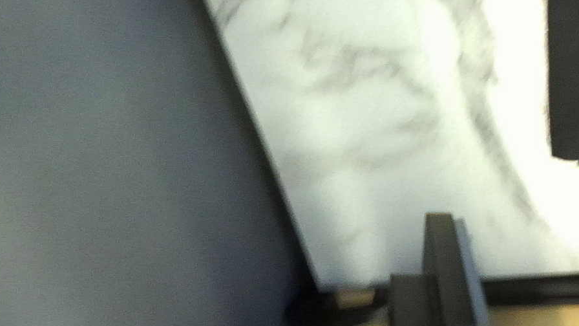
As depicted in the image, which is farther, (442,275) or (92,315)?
(92,315)

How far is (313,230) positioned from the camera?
0.62 m

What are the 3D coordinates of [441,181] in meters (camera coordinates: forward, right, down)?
(0.539, 0.117, 0.014)

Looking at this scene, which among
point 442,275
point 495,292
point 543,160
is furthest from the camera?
point 495,292

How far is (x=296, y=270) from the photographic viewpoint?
654mm

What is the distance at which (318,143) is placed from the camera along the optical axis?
0.58 meters

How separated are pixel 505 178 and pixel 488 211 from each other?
0.105ft

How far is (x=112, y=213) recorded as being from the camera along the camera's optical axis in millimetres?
505

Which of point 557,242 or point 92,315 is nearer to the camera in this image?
point 92,315

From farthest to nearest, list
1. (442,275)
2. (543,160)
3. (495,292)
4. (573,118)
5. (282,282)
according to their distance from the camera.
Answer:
1. (282,282)
2. (495,292)
3. (543,160)
4. (573,118)
5. (442,275)

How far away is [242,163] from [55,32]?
18.8cm

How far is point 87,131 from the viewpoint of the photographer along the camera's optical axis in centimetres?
49.6

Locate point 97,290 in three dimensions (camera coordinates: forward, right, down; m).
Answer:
(0.485, -0.128, 0.086)

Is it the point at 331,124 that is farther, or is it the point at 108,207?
the point at 331,124

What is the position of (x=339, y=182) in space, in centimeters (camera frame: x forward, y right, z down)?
(58.3, 4.2, 1.6)

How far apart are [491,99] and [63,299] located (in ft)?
1.03

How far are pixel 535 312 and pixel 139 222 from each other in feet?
1.06

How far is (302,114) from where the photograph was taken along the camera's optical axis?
570 millimetres

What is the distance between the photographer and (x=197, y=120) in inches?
22.93

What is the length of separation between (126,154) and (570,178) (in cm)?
31.5

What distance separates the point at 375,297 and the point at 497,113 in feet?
0.67

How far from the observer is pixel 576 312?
1.784 feet

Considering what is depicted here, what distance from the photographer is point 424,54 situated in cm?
49.9
